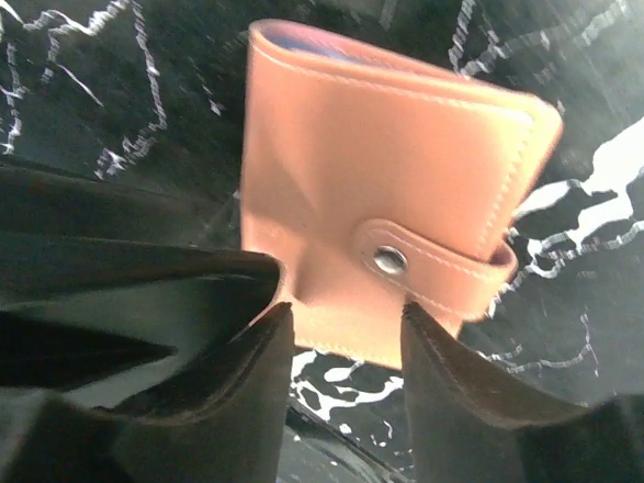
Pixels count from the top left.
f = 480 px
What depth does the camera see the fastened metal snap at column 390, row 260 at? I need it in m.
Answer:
0.134 m
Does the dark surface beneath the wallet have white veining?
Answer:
Yes, it does.
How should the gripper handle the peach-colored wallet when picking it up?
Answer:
Grasp it firmly but gently across its folded body, avoiding pulling on the strap.
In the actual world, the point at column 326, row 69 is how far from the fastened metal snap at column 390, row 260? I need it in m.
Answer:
0.055 m
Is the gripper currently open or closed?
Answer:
It is open.
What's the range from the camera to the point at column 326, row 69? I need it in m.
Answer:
0.108 m
